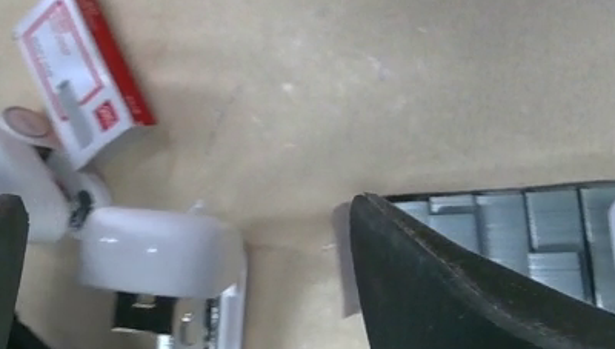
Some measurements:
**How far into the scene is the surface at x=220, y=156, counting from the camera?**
Approximately 24.4 cm.

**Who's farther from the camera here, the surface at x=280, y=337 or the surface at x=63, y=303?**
The surface at x=63, y=303.

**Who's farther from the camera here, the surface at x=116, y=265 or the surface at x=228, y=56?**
The surface at x=228, y=56.

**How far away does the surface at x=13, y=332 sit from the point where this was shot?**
Approximately 23.1 cm.

